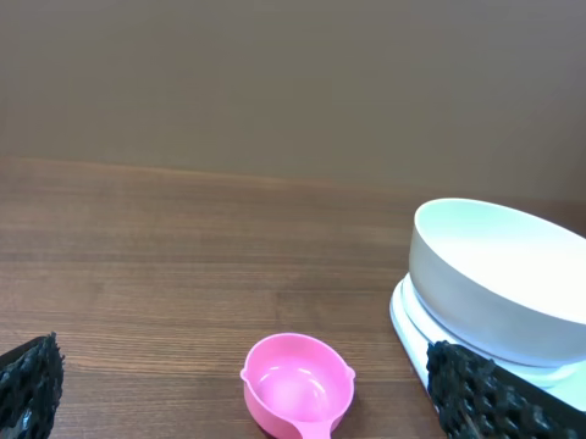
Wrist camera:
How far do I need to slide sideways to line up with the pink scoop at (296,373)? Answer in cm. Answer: Right by 3.1 centimetres.
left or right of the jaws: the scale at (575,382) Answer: Right.
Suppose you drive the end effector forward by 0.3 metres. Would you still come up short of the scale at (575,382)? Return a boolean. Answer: False
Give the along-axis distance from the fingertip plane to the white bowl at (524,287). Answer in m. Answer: 0.237 metres.
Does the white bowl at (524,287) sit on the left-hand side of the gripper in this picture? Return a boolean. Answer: False
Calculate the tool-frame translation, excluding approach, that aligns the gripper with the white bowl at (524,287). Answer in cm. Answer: Right by 25.6 centimetres / down by 14.9 centimetres.
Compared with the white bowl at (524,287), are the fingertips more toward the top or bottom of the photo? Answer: Bottom.
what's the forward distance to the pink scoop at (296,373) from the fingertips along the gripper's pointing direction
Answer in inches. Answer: 5.6 inches.
